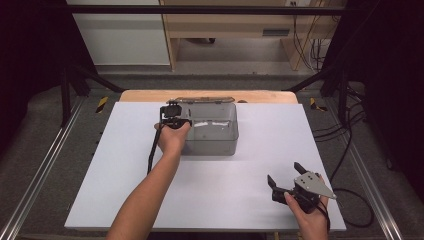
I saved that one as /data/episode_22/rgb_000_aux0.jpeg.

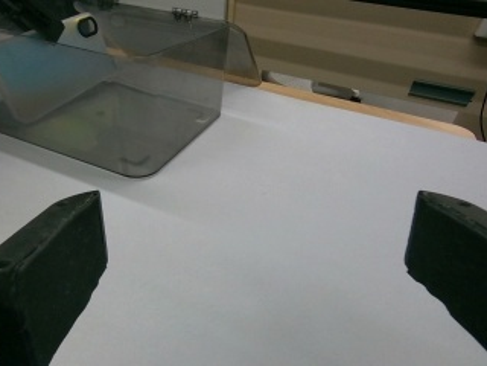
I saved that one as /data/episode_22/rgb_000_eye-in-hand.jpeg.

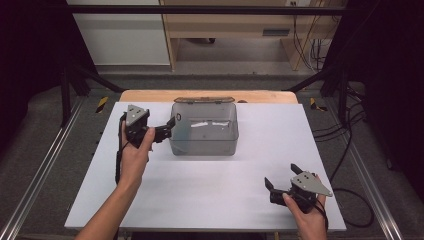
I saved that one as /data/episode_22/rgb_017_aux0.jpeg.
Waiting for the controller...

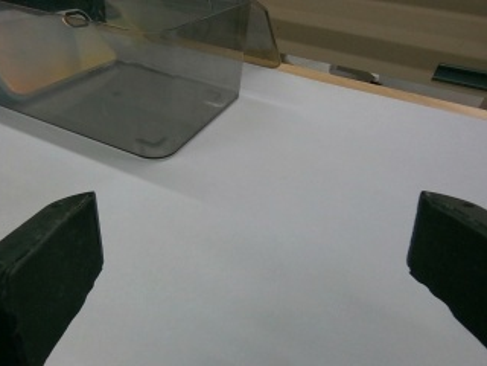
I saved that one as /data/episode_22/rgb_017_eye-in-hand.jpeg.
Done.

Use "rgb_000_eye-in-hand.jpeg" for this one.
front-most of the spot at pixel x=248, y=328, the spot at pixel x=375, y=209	the spot at pixel x=248, y=328
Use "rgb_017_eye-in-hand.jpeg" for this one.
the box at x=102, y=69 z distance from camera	0.226 m
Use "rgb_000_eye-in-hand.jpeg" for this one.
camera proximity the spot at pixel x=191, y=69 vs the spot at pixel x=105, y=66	the spot at pixel x=105, y=66
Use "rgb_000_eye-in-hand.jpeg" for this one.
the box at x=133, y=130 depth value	0.242 m
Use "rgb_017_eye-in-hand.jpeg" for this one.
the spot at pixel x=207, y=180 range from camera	0.249 m
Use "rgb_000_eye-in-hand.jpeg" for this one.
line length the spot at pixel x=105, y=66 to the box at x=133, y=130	0.048 m
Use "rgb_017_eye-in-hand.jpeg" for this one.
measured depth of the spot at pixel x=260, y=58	0.443 m
